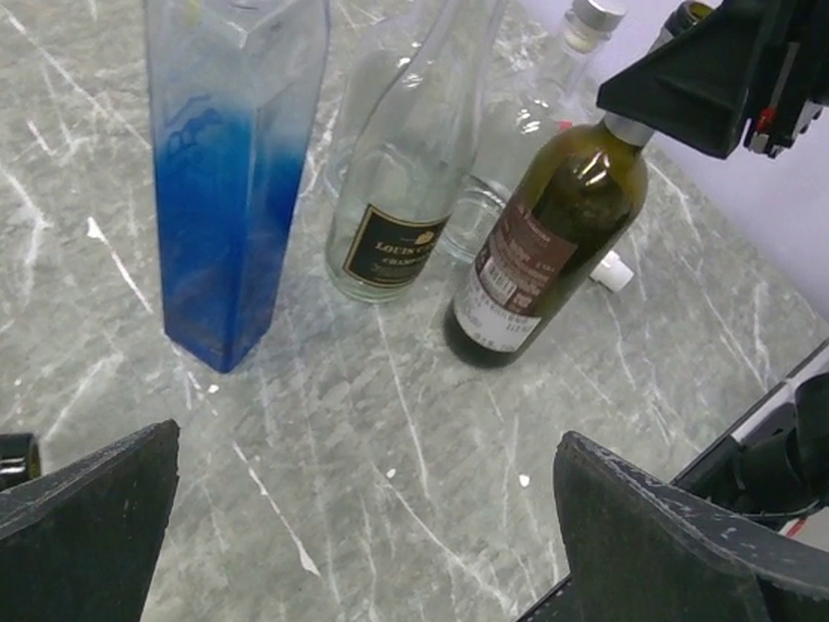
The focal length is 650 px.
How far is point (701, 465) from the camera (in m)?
0.548
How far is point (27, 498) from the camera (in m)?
0.097
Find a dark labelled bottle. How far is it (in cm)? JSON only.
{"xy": [575, 205], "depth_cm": 38.3}
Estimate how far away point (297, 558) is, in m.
0.428
